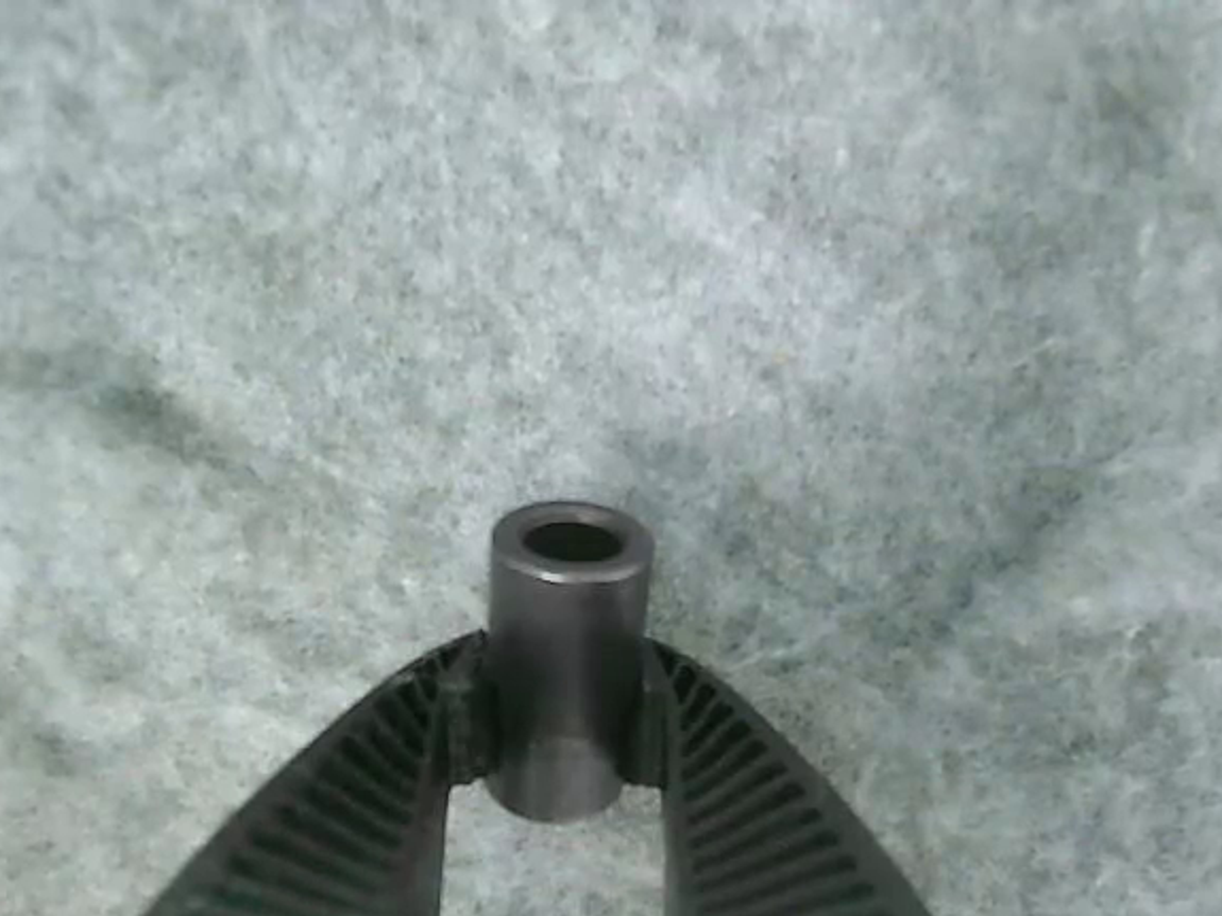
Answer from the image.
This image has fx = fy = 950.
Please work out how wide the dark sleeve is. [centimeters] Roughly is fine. 2
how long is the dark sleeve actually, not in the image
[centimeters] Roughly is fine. 4
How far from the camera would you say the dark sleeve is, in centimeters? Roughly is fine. 11
